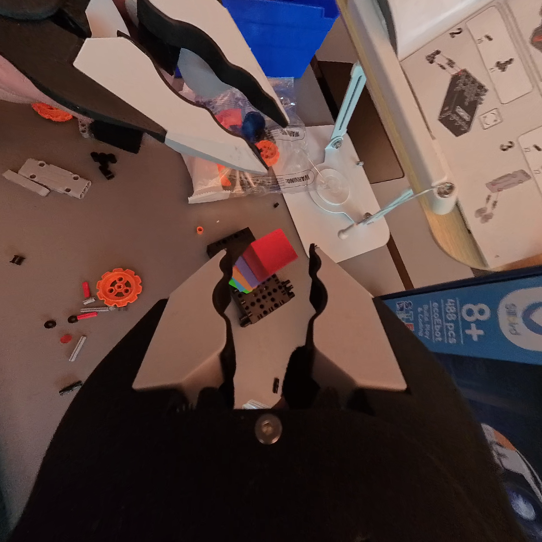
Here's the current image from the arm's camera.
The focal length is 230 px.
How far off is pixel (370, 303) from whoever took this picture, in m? 0.090
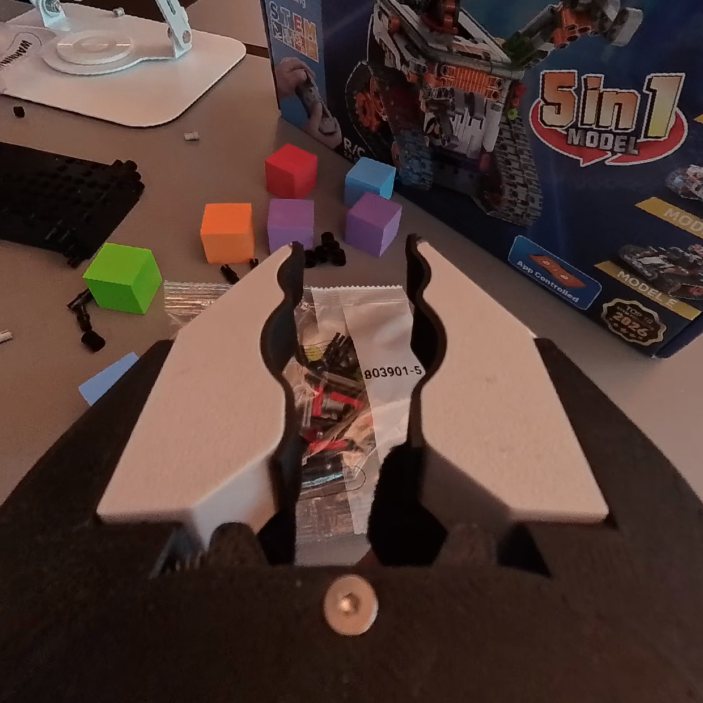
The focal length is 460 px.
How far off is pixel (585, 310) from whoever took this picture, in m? 0.255
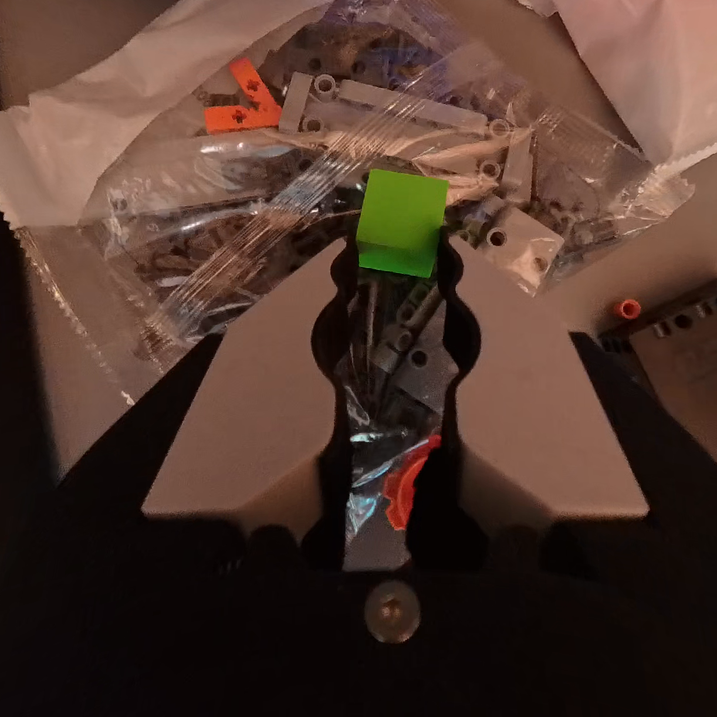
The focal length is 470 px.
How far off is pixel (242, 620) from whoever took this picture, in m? 0.055
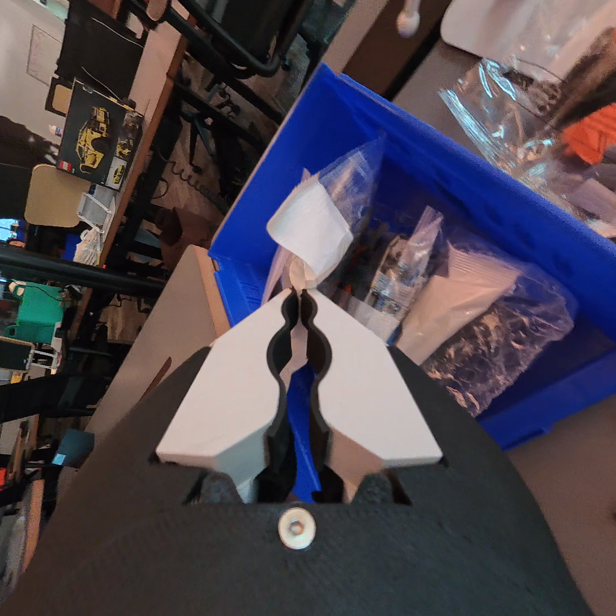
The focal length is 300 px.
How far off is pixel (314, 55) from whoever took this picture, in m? 1.348
